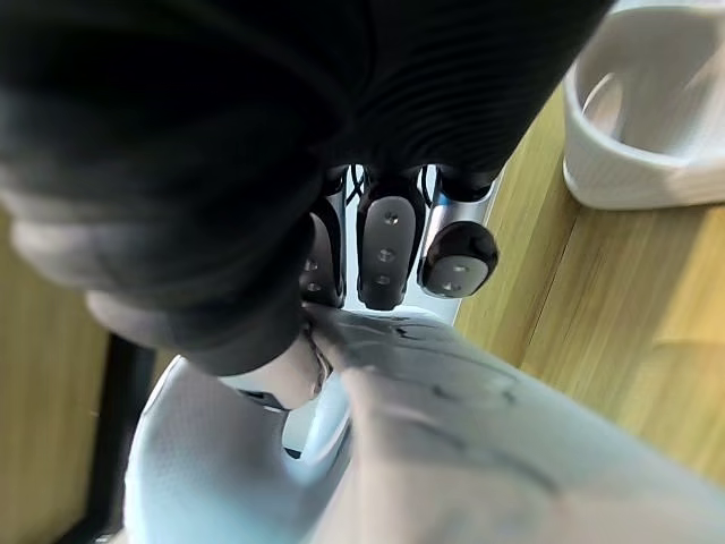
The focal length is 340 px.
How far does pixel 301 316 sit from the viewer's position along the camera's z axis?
0.292 feet

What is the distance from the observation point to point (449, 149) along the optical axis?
0.243 feet

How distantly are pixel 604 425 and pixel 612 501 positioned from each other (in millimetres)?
27

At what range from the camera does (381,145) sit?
71 mm

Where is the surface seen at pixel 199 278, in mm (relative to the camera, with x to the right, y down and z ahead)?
(-24, -1, 53)

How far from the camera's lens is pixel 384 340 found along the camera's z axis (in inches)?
4.35

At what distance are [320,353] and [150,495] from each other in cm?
5.3

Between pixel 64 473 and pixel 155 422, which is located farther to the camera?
pixel 64 473

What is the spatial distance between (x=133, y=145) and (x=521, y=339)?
0.336 meters

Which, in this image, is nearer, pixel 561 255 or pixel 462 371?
pixel 462 371

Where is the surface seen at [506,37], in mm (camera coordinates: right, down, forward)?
(21, -35, 47)

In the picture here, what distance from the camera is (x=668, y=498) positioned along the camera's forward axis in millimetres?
64

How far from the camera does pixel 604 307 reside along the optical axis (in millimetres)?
216

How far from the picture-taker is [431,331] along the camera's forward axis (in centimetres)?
12.3

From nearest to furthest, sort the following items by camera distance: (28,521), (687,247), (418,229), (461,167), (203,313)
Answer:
(203,313)
(461,167)
(418,229)
(687,247)
(28,521)

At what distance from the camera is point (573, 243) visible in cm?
27.1

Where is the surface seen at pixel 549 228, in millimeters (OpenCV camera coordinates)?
(173, -51, 302)

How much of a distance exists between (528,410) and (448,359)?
25mm

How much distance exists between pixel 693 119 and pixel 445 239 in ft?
0.464

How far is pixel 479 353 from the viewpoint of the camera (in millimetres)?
113

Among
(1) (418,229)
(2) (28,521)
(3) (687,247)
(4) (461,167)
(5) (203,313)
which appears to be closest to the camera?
(5) (203,313)

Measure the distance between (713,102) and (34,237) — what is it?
0.225 metres

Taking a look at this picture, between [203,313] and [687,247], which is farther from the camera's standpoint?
[687,247]
